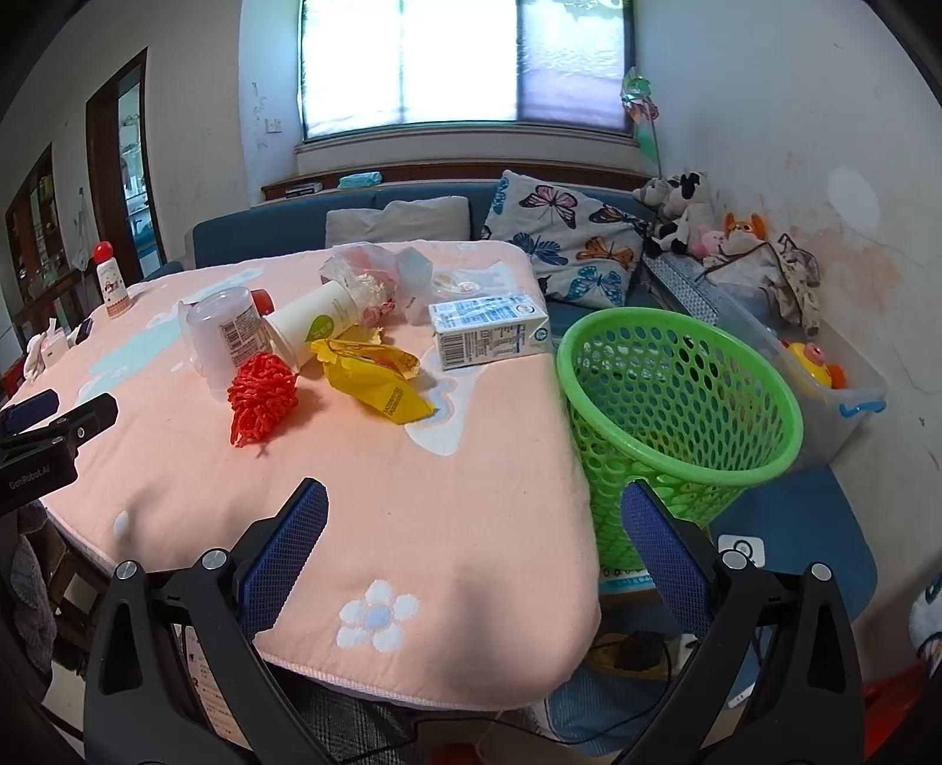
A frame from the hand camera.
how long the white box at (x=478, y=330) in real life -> 10.6 cm.
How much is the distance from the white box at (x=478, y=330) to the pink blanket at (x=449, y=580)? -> 21.2 cm.
